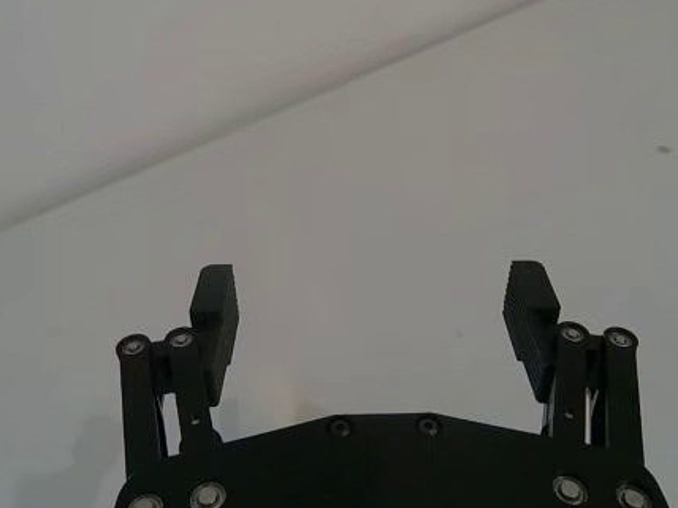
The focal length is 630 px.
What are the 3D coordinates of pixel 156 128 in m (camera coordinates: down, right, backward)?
(-0.075, -0.109, -0.370)

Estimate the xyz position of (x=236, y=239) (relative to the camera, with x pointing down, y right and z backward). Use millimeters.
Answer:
(-8, -55, -335)

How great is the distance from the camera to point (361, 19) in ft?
1.313

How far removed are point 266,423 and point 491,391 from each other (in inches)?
3.68

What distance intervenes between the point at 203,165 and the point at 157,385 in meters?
0.249

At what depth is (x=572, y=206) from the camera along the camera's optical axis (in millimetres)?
320

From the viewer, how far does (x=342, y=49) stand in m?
0.407

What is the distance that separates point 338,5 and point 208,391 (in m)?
0.304

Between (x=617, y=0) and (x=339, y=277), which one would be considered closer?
(x=339, y=277)

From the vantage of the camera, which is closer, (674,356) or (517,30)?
(674,356)

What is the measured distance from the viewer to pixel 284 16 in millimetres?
365

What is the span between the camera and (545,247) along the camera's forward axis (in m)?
0.304

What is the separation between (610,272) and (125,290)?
0.238 m

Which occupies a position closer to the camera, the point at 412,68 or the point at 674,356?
the point at 674,356

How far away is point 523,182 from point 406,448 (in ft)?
0.834

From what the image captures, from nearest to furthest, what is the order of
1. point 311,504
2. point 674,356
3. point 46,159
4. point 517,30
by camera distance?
point 311,504, point 674,356, point 46,159, point 517,30

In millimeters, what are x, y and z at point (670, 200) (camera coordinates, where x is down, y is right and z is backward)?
(-28, 171, -315)

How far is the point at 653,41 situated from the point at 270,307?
1.057ft

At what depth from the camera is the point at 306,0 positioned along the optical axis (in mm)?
366

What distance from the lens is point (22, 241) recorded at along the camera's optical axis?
0.355 meters

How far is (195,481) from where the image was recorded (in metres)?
0.104

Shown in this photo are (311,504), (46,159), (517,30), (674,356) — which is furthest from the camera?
(517,30)

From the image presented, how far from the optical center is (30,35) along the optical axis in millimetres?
296
